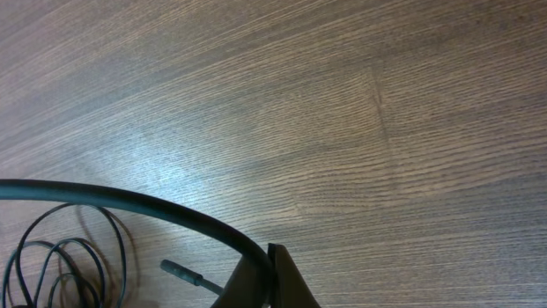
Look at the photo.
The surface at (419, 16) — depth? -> 20.6 centimetres, roughly.
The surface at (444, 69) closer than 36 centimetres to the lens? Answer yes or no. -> Yes.
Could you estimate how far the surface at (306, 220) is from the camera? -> The depth is 22.3 centimetres.
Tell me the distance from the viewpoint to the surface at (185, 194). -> I'd estimate 25.7 centimetres.
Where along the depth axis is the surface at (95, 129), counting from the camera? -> Somewhere near 29.4 centimetres.
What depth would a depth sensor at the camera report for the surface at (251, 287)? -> It's 6.4 centimetres away.
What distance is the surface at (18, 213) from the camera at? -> 32.3 centimetres or so.
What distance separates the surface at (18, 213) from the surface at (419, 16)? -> I'd say 45.1 centimetres.
